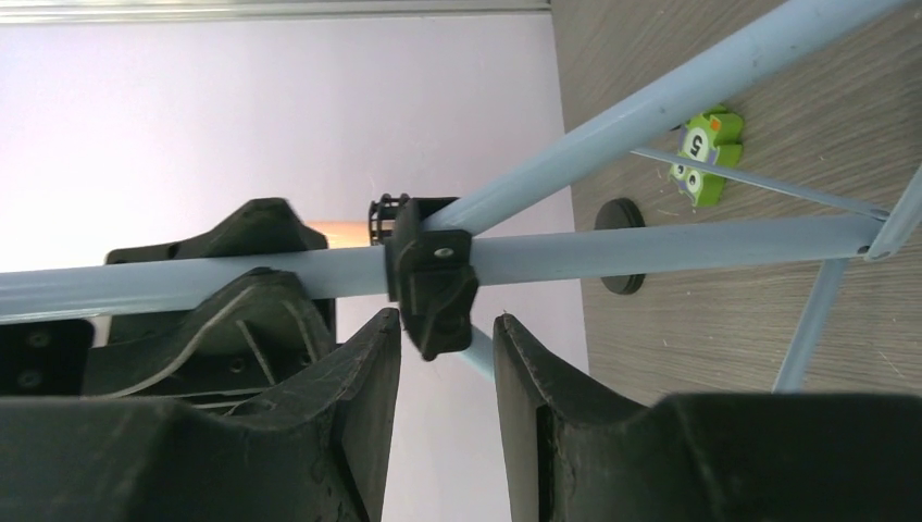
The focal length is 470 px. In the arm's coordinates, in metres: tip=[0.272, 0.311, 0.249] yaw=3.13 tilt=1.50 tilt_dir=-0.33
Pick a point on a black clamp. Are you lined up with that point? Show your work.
Black clamp: pixel (433, 283)
Going straight down, the gripper lands: right of the picture
Offset right in the picture ~ -0.019 m
Offset up in the picture ~ 0.003 m
Picture right, in the arm's axes = (cos(yaw), sin(yaw)) = (cos(3.13), sin(3.13)) = (-1.000, 0.012)
Picture up, in the arm's axes = (-sin(yaw), cos(yaw)) = (-0.012, -1.000)
Move = offset right * picture right + offset up * picture up = -0.019 * (-1.000, 0.012) + 0.003 * (-0.012, -1.000) = (0.019, -0.003) m
New position = tip + move = (0.272, 0.311) + (0.019, -0.003) = (0.291, 0.308) m
Distance to move = sqrt(0.019**2 + (-0.003)**2) = 0.019 m
Lined up (within 0.02 m)? 0.019 < 0.02, so yes
